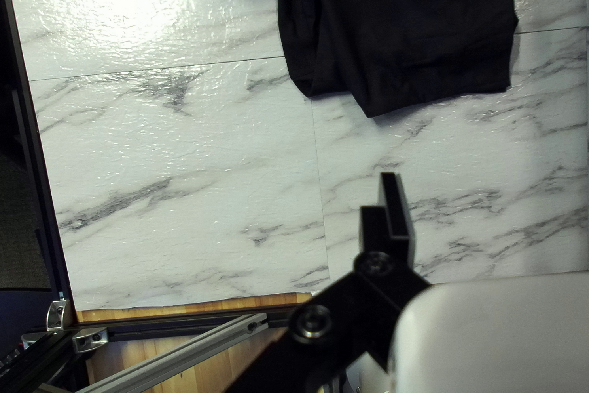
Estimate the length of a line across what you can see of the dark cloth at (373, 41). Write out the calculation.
Actual span ≈ 24.7 cm
Opposite edges: (281, 41), (512, 41)
Span in pixels = 512 − 281 = 231 px
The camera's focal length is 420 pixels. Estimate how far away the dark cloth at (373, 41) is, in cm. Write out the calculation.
Depth = focal length × actual span ÷ span in pixels = 420 × 24.7 ÷ 231 = 44.9 cm
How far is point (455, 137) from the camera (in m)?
0.47
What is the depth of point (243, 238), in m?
0.49
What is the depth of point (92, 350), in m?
0.48
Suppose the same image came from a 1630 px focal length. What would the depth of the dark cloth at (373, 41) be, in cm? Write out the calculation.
Depth = focal length × actual span ÷ span in pixels = 1630 × 24.7 ÷ 231 = 174.3 cm
